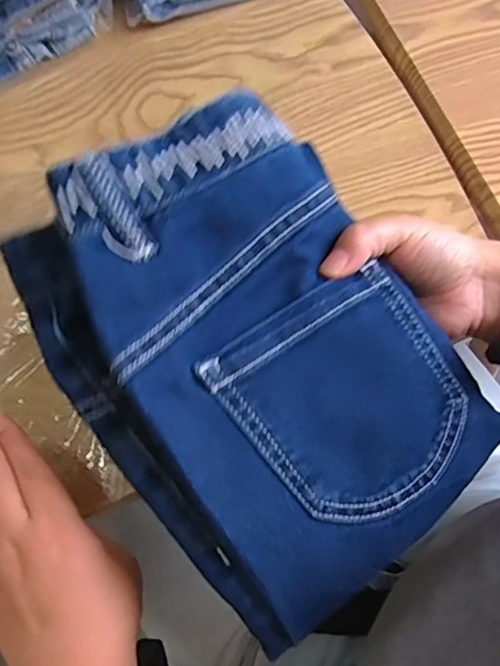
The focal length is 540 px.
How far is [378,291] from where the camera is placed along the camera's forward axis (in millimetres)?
300

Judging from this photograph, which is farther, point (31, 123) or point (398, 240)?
point (31, 123)

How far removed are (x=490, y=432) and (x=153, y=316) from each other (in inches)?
7.56

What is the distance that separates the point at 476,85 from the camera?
1.515ft

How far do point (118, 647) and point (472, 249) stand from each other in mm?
286

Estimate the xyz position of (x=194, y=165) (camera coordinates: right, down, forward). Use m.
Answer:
(-0.025, -0.078, 0.281)

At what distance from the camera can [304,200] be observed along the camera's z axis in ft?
0.962

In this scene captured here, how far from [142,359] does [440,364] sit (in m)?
0.156

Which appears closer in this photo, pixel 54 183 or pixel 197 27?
pixel 54 183

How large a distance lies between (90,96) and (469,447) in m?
0.415

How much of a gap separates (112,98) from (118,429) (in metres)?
0.329

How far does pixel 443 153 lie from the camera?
1.459 ft

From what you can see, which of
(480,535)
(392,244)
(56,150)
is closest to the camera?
(480,535)

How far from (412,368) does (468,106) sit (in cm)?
27.3

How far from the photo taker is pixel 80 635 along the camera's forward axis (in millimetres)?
258

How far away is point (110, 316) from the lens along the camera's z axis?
26.5 cm

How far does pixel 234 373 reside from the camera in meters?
0.274

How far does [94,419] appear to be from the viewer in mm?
272

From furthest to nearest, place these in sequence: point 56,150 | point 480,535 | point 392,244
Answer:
point 56,150
point 392,244
point 480,535

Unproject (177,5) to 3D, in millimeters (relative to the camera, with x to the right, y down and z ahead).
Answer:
(-58, -275, 522)

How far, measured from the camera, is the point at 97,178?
10.58 inches

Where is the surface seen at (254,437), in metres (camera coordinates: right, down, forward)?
(0.003, 0.053, 0.265)
